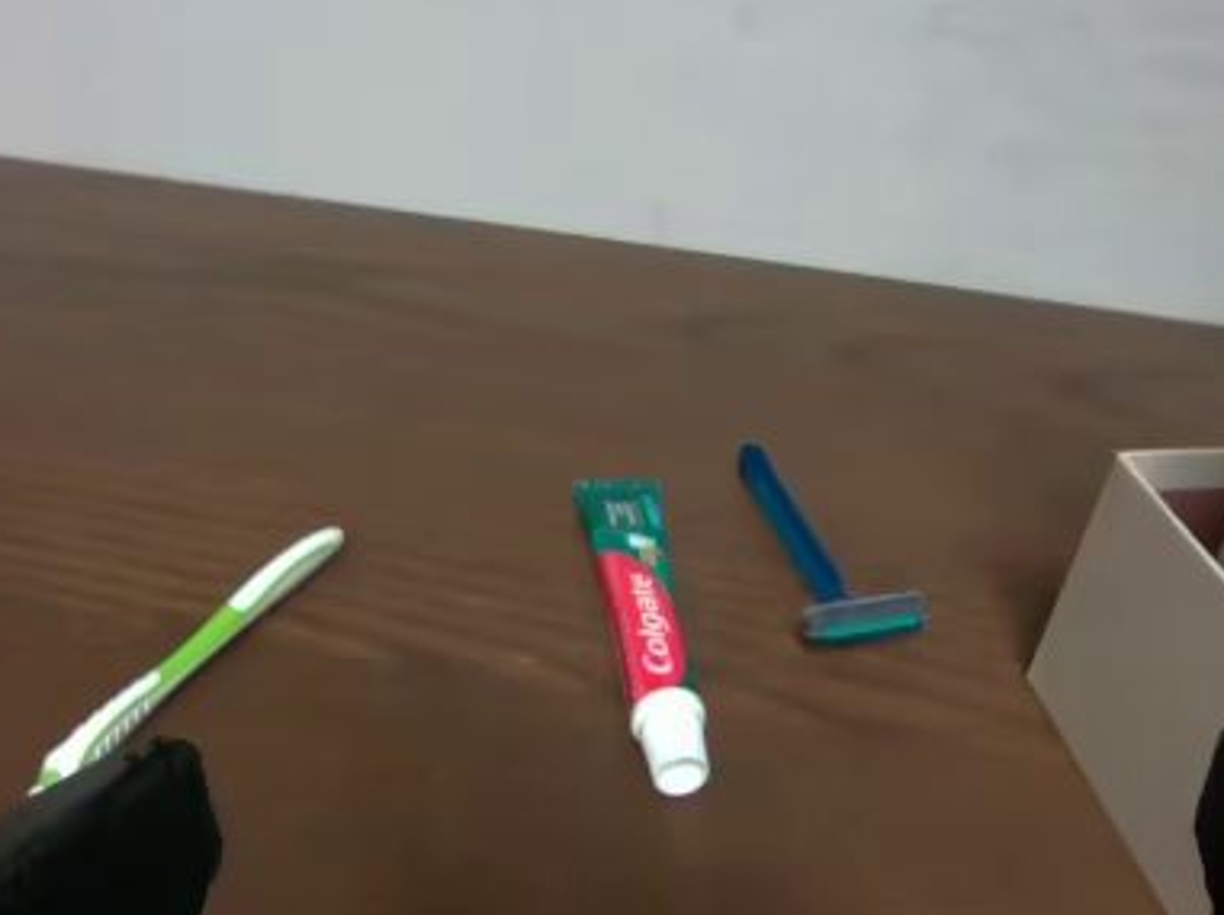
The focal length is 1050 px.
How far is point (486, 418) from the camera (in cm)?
44.7
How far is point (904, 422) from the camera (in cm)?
48.1
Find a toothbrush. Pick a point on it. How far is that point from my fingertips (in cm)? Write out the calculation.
Where the fingertips would meet: pixel (674, 786), depth ≈ 9.5 cm
Toothbrush: pixel (142, 701), depth ≈ 29.3 cm
Forward = object depth − fingertip depth = 29.3 − 9.5 = 19.8 cm
Right of the fingertips ≈ -15.2 cm
Down from the fingertips ≈ 4.7 cm
Total distance = √(forward² + right² + down²) = √(19.8² + (-15.2)² + 4.7²) = 25.4 cm
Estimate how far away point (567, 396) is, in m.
0.469
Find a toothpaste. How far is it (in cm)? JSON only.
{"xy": [615, 499], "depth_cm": 39.1}
